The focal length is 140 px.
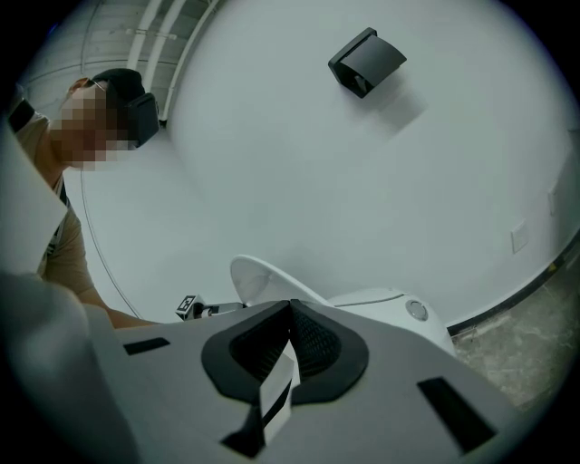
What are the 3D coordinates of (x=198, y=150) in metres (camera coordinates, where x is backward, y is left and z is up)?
(-0.755, 0.650, 0.550)

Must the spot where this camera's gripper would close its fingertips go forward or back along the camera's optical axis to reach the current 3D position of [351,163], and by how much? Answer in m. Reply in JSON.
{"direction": "forward", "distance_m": 0.262}

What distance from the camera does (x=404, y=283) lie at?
15.69 inches

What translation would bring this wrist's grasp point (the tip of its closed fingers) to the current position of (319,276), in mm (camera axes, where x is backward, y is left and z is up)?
(-500, -132, -161)

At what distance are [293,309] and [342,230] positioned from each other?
1.360 feet

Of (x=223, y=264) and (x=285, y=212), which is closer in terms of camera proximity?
(x=285, y=212)

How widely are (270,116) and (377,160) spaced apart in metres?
0.415

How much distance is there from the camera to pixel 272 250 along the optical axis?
27.90 inches

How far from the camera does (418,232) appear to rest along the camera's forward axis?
328 mm

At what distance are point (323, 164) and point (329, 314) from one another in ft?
1.427

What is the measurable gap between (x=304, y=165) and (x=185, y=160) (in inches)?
43.28

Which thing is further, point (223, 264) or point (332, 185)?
point (223, 264)

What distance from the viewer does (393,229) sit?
14.56 inches

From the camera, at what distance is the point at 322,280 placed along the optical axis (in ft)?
1.990

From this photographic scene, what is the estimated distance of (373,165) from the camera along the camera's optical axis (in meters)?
0.337

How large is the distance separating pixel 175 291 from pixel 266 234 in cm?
58.6

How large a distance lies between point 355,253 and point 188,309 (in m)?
0.543

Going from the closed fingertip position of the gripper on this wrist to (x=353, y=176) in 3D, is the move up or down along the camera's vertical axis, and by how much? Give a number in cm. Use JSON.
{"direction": "up", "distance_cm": 21.8}

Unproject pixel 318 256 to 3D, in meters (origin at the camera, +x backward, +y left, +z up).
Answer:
(-0.564, -0.110, -0.107)

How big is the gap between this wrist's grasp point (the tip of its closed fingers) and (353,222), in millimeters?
398

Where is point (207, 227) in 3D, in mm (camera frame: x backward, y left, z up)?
(-862, 585, 24)

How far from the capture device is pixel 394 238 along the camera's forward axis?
376 mm

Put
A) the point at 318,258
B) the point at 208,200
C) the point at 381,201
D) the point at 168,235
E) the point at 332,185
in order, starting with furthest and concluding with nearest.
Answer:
the point at 208,200
the point at 168,235
the point at 318,258
the point at 332,185
the point at 381,201

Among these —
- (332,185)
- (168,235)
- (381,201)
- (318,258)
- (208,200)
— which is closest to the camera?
(381,201)

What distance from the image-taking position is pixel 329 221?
0.481 metres

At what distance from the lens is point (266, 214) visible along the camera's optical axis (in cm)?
63.0

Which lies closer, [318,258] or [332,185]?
[332,185]
